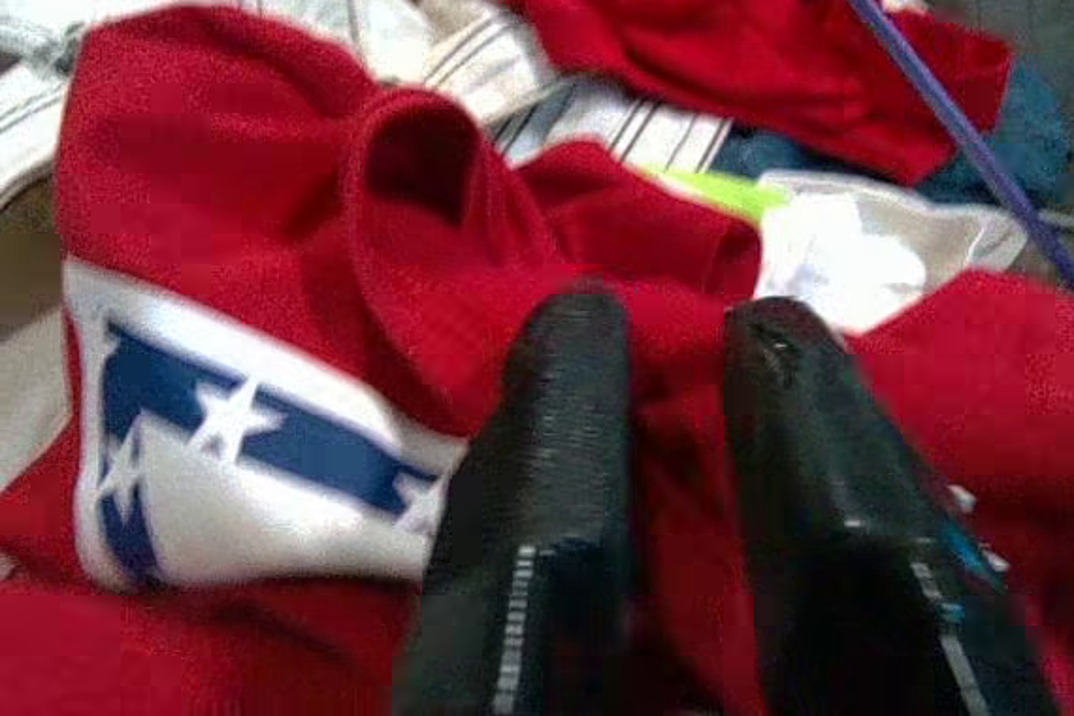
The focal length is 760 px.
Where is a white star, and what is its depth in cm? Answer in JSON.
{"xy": [232, 415], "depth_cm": 11.5}
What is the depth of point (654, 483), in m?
0.093
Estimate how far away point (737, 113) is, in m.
0.295
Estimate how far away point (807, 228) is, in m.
0.233
